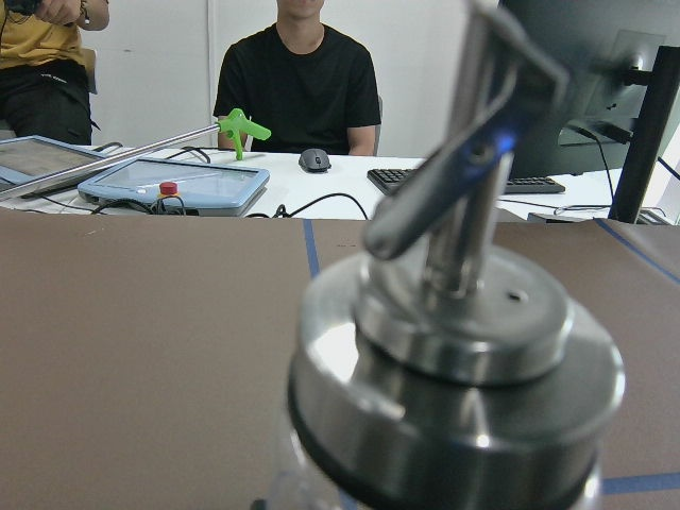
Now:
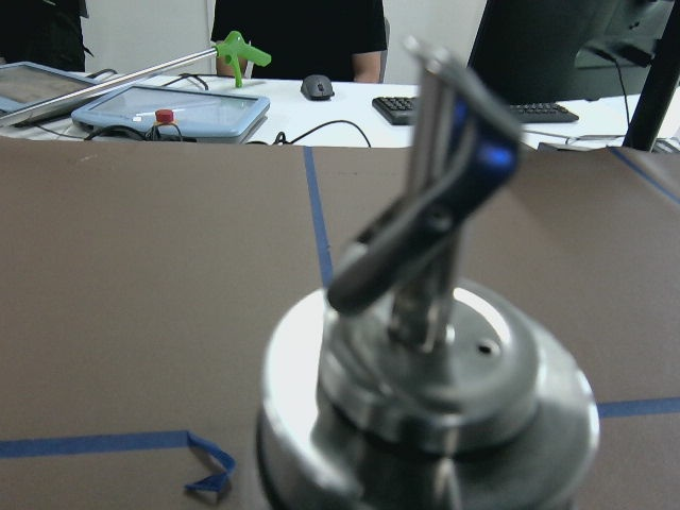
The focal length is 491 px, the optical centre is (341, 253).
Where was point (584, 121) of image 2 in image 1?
[570, 193]
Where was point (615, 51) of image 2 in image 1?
[596, 129]
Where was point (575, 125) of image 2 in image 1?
[562, 196]
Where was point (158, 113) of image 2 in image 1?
[162, 185]
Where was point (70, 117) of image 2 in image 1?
[77, 189]
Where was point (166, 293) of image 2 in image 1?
[169, 367]
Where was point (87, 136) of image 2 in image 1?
[95, 209]
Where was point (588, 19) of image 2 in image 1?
[568, 102]
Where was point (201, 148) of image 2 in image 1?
[204, 221]
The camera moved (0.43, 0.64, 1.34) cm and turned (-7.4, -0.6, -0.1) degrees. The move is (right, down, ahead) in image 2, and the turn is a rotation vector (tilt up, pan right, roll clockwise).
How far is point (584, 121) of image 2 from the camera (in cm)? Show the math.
Same point in image 1: (570, 193)
Lens distortion: small
Corrected for the turn = (570, 193) rotated by (7.4, 0.6, 0.1) degrees = (582, 127)
Disparity in y = 127 - 121 = 6 px, too small to triangulate
Depth ≈ 107.7 cm
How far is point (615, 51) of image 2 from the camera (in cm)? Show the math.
Same point in image 1: (596, 129)
Lens distortion: small
Corrected for the turn = (596, 129) rotated by (7.4, 0.6, 0.1) degrees = (614, 58)
Disparity in y = 58 - 51 = 7 px, too small to triangulate
Depth ≈ 70.7 cm
